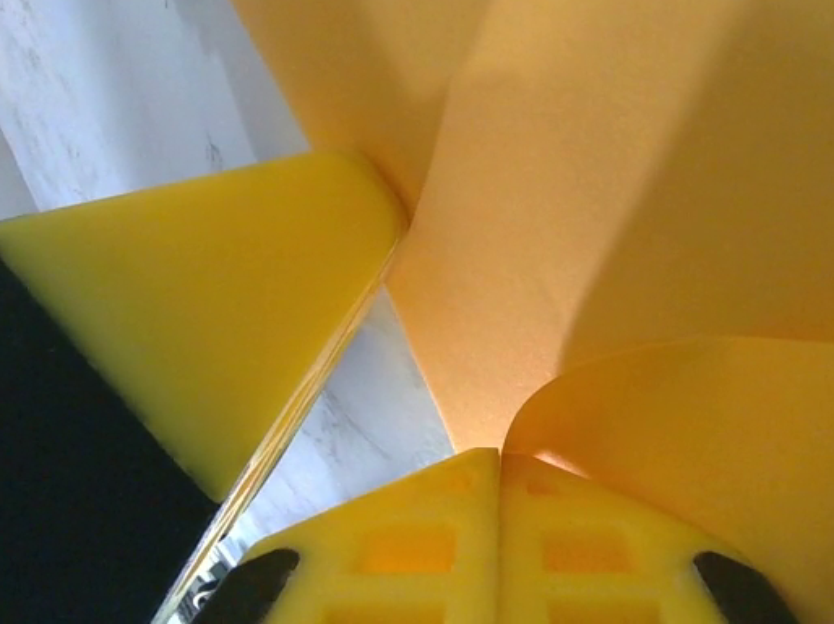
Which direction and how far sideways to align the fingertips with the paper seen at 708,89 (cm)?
Right: 1.7 centimetres.
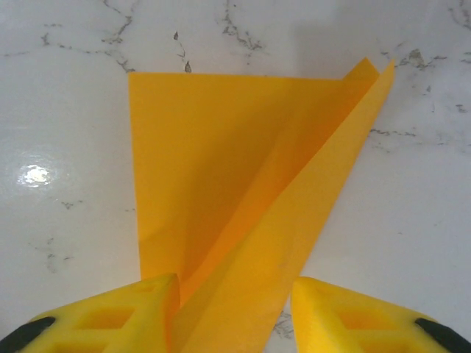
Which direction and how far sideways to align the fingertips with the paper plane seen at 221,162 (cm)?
Left: 0.6 centimetres.
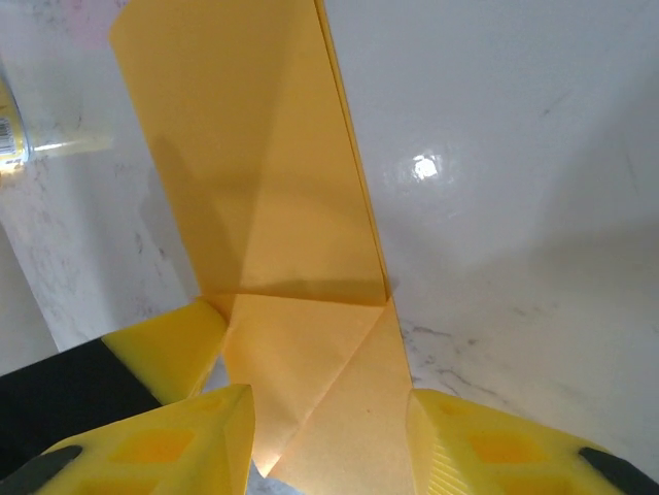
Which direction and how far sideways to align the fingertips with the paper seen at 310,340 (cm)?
Left: 0.7 centimetres.
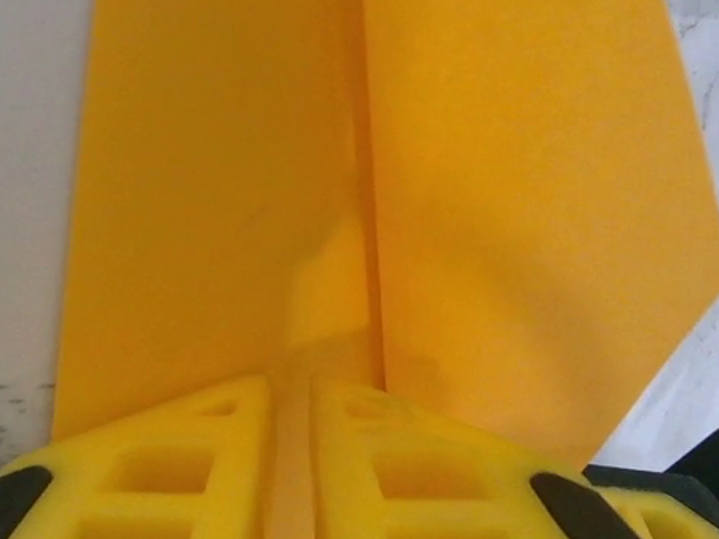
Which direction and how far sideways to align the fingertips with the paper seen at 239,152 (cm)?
Left: 0.6 centimetres.
